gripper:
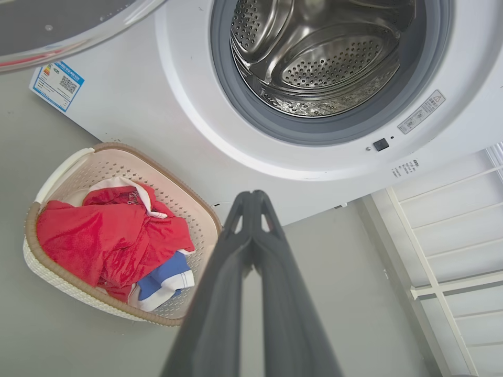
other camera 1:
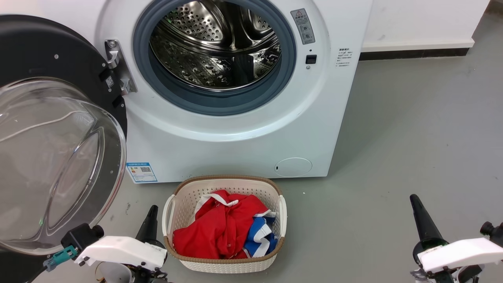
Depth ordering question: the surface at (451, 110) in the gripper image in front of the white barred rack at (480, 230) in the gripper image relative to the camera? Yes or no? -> yes
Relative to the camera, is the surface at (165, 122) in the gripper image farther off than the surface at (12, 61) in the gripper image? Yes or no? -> yes
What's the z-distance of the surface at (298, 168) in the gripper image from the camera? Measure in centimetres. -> The surface at (298, 168) in the gripper image sits about 54.0 centimeters away.
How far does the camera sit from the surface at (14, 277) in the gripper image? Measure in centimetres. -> About 39.9 centimeters from the camera.
